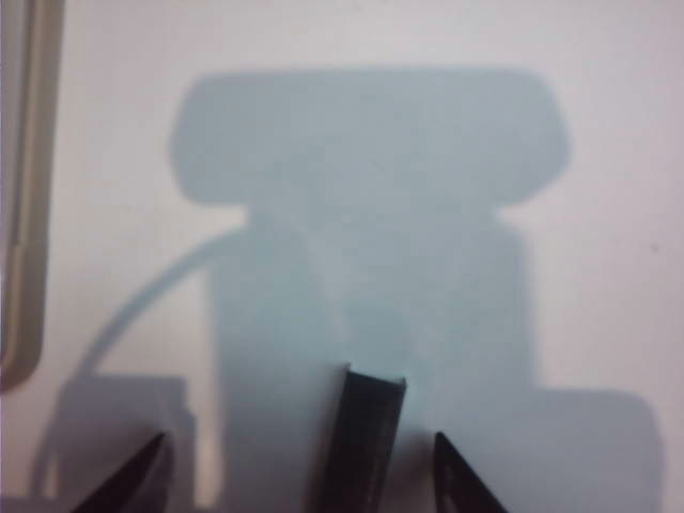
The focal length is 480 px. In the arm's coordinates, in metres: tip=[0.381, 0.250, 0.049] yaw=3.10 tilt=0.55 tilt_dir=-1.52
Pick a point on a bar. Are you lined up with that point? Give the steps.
Bar: at (361, 440)
Going straight down, the gripper lands at: (311, 423)
Error right in the image ~ 0.011 m
Error up in the image ~ -0.002 m
Image right, in the arm's axes = (cos(yaw), sin(yaw)) = (cos(3.10), sin(3.10)) = (-0.999, 0.042)
Image up, in the arm's axes = (-sin(yaw), cos(yaw)) = (-0.042, -0.999)
Move = error right * image right + error up * image up = 0.011 * (-0.999, 0.042) + (-0.002) * (-0.042, -0.999) = (-0.011, 0.002) m
New position = tip + move = (0.381, 0.250) + (-0.011, 0.002) = (0.370, 0.252) m
Length of the move = sqrt((-0.011)**2 + 0.002**2) = 0.011 m
Lined up (within 0.02 m)? 0.011 < 0.02, so yes
